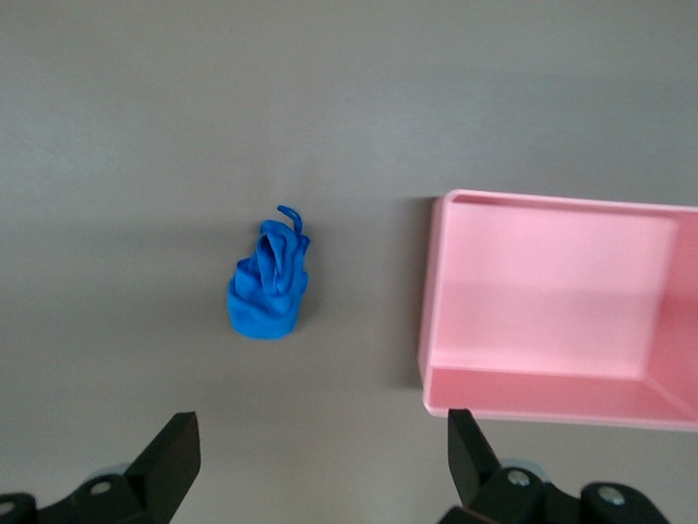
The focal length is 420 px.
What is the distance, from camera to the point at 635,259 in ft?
1.705

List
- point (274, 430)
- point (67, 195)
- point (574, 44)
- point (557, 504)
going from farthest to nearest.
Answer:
point (274, 430) > point (67, 195) > point (574, 44) > point (557, 504)

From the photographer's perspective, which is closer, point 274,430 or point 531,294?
point 531,294

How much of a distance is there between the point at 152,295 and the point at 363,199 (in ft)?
0.954

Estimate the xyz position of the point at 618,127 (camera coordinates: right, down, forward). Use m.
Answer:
(0.313, -0.160, 0.490)

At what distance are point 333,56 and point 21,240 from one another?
438 mm

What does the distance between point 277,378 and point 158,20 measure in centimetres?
44.5

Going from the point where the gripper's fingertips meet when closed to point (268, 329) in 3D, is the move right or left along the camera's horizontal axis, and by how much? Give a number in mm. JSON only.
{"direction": "left", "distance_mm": 89}

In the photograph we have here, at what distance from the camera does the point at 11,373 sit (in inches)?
21.51

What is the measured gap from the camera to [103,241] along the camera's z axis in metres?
0.514

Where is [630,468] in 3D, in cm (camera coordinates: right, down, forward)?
(38.7, 28.4, 57.9)

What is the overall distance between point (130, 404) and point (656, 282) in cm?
69.7

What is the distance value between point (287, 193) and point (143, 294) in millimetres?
223

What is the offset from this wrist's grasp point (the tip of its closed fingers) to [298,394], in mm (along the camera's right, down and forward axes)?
(-59, 113, 392)

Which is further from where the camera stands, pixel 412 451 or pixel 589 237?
pixel 412 451

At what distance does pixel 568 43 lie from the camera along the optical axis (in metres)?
0.472

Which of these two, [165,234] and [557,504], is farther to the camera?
[165,234]

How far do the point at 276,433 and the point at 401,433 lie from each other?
0.169m

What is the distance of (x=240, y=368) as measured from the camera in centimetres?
54.8

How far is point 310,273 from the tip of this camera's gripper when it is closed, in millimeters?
367

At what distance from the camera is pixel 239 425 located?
56.3cm

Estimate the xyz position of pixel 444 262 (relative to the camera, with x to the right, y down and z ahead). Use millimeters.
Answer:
(114, -1, 521)

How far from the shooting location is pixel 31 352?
0.541 meters

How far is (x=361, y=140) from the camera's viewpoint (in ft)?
1.615

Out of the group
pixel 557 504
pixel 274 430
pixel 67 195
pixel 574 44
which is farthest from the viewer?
pixel 274 430

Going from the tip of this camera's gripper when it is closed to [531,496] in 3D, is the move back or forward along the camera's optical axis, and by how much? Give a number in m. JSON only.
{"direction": "back", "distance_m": 0.067}

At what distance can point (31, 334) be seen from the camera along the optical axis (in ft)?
1.759
